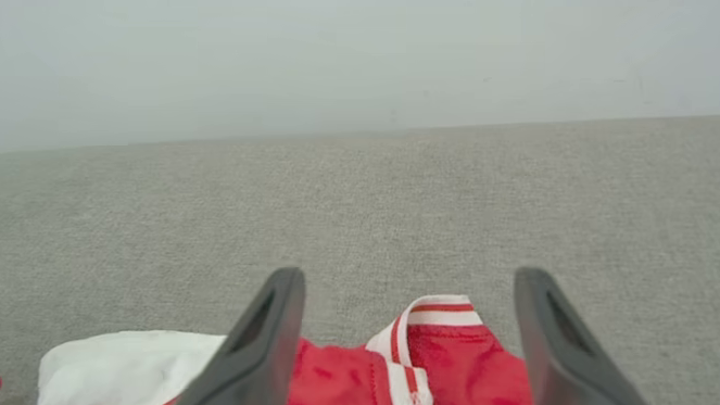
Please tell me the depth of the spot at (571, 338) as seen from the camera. 0.086 metres
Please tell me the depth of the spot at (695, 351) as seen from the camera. 0.220 metres
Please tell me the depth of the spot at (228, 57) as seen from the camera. 0.641 metres
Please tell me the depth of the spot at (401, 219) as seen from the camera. 0.332 metres
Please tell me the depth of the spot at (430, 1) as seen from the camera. 0.562 metres
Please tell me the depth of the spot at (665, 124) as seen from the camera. 0.411 metres
